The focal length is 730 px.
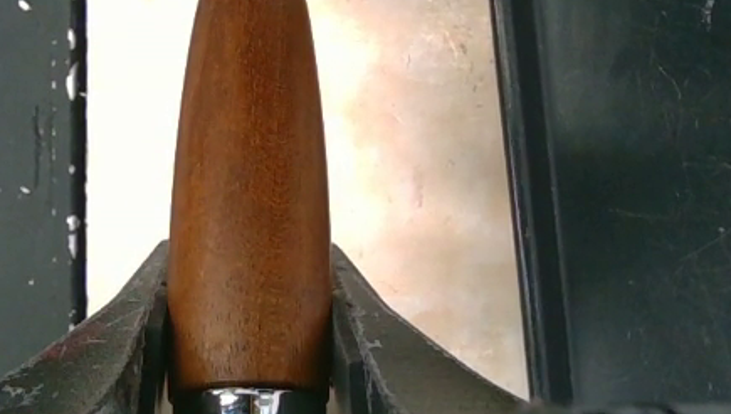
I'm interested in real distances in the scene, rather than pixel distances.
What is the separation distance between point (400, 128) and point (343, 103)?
23 millimetres

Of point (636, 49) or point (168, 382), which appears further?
point (636, 49)

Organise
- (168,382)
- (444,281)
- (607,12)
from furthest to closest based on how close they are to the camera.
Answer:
(444,281)
(607,12)
(168,382)

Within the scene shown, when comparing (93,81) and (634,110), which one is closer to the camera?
(634,110)

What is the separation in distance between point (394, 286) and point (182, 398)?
0.18 metres

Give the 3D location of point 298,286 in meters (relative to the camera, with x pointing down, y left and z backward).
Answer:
(0.011, 0.010, -0.106)

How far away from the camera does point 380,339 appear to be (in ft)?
0.32

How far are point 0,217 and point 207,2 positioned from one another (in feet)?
0.73

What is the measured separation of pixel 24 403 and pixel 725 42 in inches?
9.67

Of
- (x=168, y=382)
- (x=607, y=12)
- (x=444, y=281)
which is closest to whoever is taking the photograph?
(x=168, y=382)

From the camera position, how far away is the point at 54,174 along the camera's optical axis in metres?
0.29

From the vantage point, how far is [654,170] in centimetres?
25.8

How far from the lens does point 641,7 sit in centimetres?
25.2

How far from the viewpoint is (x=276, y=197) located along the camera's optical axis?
108 millimetres

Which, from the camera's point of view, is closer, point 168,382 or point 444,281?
point 168,382

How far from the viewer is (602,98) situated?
10.12 inches

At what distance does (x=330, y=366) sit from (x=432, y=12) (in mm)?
184

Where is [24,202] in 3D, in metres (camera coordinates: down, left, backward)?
(-0.001, 0.146, -0.296)

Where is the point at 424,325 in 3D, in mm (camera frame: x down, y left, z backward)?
(43, -21, -277)

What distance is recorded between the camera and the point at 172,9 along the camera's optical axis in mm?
277

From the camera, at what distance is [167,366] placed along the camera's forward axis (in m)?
0.10

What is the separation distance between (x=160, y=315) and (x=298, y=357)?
0.069 ft

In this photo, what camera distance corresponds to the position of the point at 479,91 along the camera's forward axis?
0.864 ft
